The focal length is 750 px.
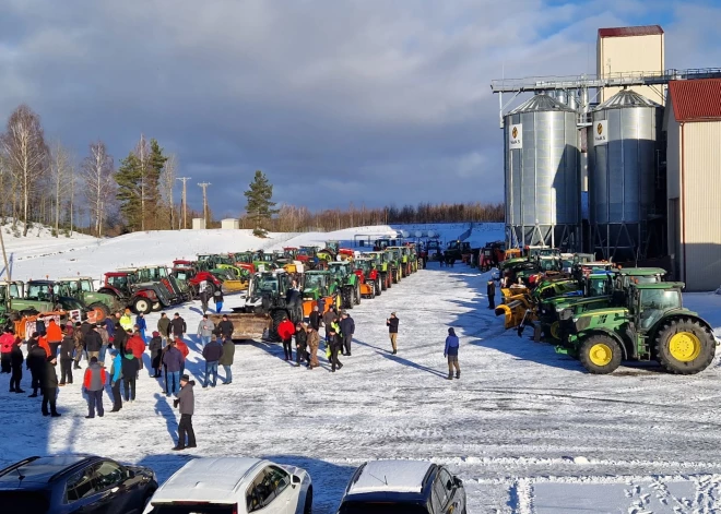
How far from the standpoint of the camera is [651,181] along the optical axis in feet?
145

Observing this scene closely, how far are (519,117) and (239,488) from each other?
43.8m

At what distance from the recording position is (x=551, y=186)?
4712 cm

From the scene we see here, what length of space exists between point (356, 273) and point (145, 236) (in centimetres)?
4388

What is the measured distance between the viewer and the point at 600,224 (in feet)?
149

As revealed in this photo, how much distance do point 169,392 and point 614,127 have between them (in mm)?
36850

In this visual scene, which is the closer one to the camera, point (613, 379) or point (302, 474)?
point (302, 474)

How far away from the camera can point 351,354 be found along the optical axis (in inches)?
797

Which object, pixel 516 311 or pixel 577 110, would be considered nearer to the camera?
pixel 516 311

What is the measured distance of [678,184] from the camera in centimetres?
3419

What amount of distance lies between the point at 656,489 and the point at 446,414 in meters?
4.87

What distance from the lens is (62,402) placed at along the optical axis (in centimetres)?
1570

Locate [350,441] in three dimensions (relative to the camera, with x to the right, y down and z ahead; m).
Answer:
(-0.17, 2.96, 12.04)

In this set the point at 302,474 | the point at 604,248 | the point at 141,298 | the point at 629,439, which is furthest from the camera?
the point at 604,248

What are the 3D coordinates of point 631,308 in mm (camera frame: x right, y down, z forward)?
(6038, 1142, 16719)

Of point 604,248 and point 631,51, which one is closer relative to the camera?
point 604,248

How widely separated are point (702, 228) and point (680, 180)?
95.4 inches

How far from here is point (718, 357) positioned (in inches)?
688

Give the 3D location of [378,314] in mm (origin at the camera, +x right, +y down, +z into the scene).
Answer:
(675, 2169, 28156)

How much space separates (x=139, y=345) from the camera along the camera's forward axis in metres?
16.0

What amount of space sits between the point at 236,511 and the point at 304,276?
2105 centimetres

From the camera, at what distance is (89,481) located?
7.87m

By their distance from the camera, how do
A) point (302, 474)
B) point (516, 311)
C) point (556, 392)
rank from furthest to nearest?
point (516, 311), point (556, 392), point (302, 474)
